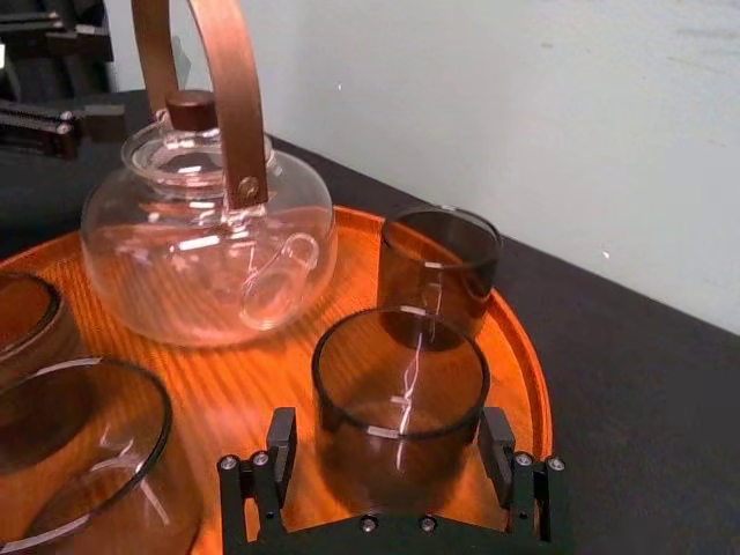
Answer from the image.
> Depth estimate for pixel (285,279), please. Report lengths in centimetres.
23.0
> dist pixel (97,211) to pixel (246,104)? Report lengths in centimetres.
10.9
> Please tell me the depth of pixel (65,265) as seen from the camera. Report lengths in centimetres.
31.3
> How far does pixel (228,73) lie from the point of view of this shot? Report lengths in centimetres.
18.2
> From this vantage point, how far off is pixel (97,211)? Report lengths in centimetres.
23.7
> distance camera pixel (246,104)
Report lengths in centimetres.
18.9
